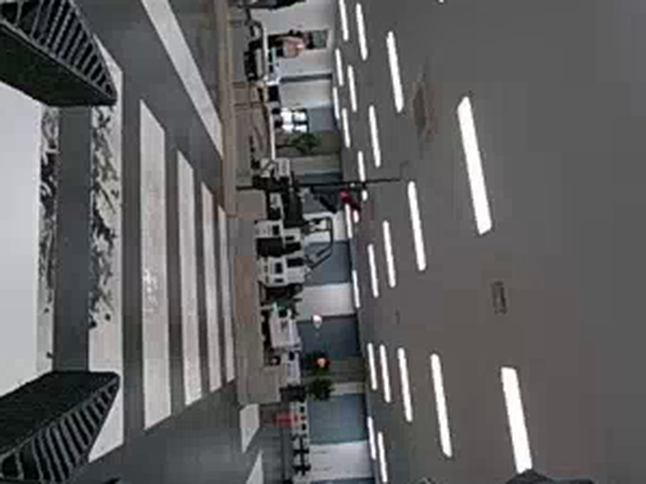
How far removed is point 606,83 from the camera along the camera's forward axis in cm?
251.1

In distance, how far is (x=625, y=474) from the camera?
2.646 metres

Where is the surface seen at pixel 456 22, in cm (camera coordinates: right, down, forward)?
(128.7, -212.8, 459.7)

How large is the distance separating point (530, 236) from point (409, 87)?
12.258 feet

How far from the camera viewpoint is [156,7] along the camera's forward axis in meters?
3.838

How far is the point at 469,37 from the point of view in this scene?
4.294m

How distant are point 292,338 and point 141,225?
664.8 centimetres

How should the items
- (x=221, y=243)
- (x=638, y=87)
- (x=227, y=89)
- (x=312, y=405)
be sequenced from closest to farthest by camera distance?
(x=638, y=87)
(x=221, y=243)
(x=227, y=89)
(x=312, y=405)

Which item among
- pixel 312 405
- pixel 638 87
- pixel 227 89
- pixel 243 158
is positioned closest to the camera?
pixel 638 87

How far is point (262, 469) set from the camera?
8.195 m

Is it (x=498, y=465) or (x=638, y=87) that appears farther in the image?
(x=498, y=465)

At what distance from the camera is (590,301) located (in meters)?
2.822

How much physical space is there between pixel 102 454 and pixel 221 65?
5.940m

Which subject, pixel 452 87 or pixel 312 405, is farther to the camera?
pixel 312 405

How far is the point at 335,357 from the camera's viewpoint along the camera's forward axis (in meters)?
13.731

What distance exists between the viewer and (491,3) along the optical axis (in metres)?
3.801

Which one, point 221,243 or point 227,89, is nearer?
point 221,243

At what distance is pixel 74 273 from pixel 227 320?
395.6 cm

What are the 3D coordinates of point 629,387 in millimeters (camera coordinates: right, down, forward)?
(1586, 758, 2547)

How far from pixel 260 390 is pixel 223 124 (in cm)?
384.5

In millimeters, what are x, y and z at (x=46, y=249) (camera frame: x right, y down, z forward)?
(-1170, 33, 1899)

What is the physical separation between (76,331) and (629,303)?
2727 millimetres

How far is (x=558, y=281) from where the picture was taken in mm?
3162
